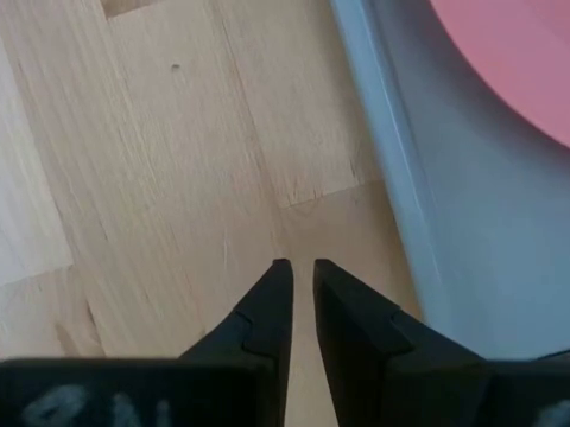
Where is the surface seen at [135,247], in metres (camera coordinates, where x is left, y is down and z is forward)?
(0.064, 0.014, 0.160)

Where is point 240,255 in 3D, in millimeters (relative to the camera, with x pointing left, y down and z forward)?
(19, 18, 161)

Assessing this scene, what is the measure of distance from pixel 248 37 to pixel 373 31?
50 millimetres

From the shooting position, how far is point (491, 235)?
15.9cm

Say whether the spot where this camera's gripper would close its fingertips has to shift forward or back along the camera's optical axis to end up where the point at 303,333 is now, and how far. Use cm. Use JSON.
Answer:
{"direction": "forward", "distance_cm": 5.3}

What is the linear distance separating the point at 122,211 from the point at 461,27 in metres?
0.150

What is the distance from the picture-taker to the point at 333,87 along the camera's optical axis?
0.517 ft

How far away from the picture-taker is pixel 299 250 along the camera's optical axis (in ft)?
0.527

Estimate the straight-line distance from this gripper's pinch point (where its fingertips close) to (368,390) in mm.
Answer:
46

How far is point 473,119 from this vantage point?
0.155m

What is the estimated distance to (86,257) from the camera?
160 millimetres

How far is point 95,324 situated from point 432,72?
17.7 cm

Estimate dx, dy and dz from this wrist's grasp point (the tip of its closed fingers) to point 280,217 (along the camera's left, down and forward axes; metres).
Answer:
(0.009, -0.016, 0.050)

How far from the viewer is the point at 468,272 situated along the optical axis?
15.9cm

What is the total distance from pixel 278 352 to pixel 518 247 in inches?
5.50

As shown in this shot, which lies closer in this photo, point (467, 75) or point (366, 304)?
point (366, 304)

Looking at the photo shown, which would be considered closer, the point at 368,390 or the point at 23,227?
the point at 368,390

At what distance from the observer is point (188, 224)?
0.160 meters

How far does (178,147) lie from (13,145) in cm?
7.2

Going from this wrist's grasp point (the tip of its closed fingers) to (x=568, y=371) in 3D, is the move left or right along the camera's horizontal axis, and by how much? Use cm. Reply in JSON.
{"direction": "right", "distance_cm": 1.8}

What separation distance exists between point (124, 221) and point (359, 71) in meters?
0.115

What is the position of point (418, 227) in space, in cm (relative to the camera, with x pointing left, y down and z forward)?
(-5.4, 0.5, 15.5)

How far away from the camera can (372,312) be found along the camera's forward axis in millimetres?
72

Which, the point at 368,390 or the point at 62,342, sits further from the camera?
the point at 62,342

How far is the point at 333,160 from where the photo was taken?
159 mm
